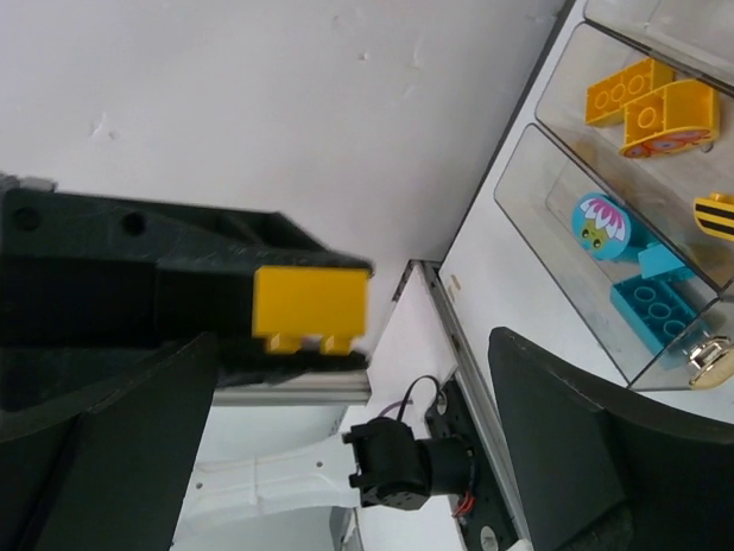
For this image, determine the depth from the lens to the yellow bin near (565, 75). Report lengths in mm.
446 millimeters
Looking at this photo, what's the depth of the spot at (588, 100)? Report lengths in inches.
15.1 inches
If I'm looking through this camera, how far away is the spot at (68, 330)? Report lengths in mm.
164 millimeters
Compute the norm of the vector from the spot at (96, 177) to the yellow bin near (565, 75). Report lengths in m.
0.515 meters
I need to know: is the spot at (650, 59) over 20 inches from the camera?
Nope
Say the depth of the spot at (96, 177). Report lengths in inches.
21.1 inches
